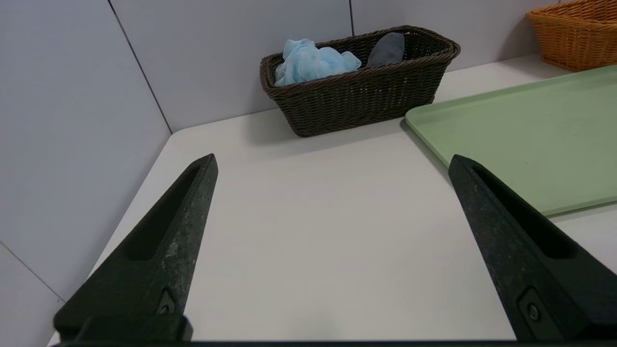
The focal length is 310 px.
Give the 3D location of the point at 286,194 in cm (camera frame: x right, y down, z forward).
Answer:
(-2.5, 2.9, 39.8)

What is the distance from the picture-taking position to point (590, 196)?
0.297 meters

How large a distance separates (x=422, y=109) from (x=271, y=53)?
11.76 inches

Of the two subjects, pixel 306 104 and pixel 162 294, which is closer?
pixel 162 294

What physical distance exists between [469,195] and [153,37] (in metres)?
0.611

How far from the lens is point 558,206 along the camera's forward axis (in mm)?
292

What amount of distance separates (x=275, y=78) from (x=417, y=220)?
350 mm

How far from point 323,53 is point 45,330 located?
47.2 centimetres

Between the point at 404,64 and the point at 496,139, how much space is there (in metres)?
0.156

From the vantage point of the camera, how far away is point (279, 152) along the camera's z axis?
48.9 centimetres

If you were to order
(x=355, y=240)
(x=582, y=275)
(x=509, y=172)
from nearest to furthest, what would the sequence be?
(x=582, y=275)
(x=355, y=240)
(x=509, y=172)

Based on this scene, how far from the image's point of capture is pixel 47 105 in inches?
13.86

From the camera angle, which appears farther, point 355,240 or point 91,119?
point 91,119

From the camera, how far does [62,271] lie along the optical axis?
1.079 feet

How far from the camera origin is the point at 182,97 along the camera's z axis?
2.032ft

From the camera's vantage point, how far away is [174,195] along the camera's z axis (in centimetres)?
9.4

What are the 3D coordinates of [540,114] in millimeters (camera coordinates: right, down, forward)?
(326, -79, 428)

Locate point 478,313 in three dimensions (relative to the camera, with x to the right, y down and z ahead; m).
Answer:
(0.130, 0.106, 0.231)

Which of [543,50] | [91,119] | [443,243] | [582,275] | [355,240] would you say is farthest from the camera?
[543,50]

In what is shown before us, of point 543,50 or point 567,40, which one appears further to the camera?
point 543,50

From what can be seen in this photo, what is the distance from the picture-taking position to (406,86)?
1.516 feet

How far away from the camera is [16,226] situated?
0.289 meters

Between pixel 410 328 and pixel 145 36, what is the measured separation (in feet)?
1.986
